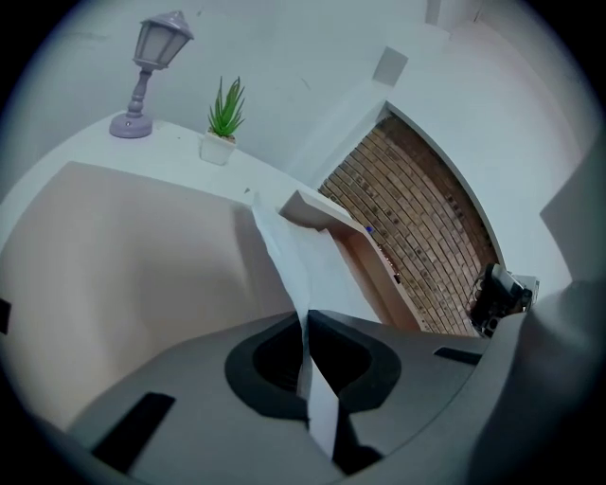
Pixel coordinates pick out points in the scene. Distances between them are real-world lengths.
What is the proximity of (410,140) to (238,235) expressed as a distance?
1.14 metres

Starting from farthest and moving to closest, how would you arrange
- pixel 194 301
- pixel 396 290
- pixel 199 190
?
pixel 396 290 > pixel 199 190 > pixel 194 301

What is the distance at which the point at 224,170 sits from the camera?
204 mm

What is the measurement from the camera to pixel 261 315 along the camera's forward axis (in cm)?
10.8

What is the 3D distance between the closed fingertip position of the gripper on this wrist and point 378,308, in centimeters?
17.9

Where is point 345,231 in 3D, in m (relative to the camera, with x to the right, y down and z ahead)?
(0.084, -0.021, 0.281)

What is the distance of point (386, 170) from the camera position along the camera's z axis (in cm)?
81.7

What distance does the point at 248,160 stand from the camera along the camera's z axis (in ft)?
0.93

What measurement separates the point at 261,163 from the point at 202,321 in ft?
1.17

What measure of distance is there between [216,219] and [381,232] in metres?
1.04

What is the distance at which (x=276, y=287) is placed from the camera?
137mm

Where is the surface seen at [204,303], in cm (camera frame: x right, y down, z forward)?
(-7.1, 4.4, 8.6)

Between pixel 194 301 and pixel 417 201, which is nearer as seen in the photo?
pixel 194 301

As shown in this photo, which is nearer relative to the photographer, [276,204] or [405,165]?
[276,204]

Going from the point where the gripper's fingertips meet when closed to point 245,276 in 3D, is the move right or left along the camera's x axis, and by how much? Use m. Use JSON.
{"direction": "left", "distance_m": 0.061}

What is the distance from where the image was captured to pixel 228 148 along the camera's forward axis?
0.592 feet

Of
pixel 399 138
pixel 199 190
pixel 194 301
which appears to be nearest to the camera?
pixel 194 301

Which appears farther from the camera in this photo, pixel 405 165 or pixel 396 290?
pixel 405 165

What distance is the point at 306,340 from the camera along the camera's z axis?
3.72 inches

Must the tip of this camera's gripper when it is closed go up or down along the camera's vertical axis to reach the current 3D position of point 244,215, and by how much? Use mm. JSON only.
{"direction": "up", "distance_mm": 87}

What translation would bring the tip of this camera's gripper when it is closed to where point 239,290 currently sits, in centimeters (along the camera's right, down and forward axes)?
(-6.2, -1.3, 0.1)

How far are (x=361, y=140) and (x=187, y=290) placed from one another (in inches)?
45.01

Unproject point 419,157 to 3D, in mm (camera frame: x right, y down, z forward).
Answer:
(755, -549, 694)

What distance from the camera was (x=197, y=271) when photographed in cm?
9.6

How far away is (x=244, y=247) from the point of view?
142mm

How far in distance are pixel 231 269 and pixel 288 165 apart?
2.773ft

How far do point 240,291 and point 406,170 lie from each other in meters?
1.10
